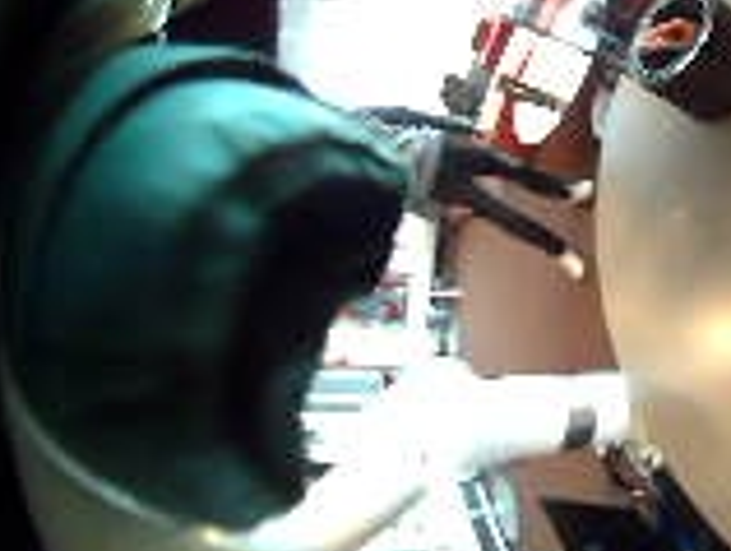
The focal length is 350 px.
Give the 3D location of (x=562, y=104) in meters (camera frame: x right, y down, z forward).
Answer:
(0.781, -0.821, 1.367)

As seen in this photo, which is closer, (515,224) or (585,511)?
(585,511)

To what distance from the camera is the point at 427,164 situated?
1734 millimetres

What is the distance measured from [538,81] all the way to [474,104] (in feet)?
8.12

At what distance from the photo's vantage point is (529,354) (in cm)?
249.7

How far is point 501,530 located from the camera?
286.8 centimetres

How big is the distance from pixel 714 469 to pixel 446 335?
512.3cm

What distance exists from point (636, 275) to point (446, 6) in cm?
481.5

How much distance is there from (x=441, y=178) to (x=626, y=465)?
158.7cm

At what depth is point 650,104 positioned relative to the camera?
0.33 meters

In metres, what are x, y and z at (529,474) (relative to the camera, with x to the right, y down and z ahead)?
(1.063, 1.556, 2.299)

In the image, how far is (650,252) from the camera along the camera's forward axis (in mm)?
300

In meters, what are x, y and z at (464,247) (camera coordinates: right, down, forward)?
(1.356, -0.399, 5.002)

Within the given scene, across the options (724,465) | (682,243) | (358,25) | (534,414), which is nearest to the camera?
(724,465)

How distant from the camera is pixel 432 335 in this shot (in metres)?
5.16

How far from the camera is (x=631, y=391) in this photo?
1.019 ft

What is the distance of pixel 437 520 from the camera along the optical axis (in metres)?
3.18

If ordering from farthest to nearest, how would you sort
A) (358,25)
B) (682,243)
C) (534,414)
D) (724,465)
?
(358,25) > (534,414) > (682,243) > (724,465)

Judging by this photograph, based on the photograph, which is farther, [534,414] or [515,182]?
[515,182]

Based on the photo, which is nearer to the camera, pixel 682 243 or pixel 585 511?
pixel 682 243

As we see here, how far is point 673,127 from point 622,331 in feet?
0.88

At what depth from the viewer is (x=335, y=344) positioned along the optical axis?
4.89 meters

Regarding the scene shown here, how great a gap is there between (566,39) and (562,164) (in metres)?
2.45
